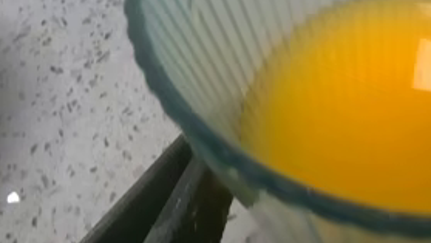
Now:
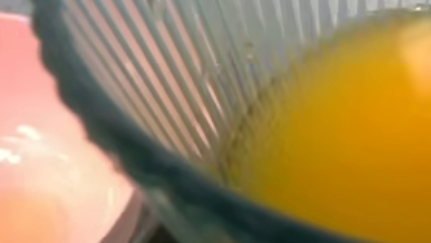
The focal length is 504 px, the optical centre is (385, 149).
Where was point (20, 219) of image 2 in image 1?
out of view
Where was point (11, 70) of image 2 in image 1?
out of view
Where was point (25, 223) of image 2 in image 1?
out of view
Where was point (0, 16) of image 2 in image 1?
out of view
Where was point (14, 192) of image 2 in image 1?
out of view
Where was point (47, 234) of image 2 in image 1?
out of view
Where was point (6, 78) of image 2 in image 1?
out of view
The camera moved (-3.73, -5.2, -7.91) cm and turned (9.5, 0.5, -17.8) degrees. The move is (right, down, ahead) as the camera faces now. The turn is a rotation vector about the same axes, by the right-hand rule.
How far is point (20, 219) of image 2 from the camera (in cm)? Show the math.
Match in image 1: out of view, so can't triangulate
Depth by eye ≈ 23.3 cm
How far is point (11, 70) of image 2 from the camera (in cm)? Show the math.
Match in image 1: out of view, so can't triangulate
Depth by eye ≈ 22.2 cm
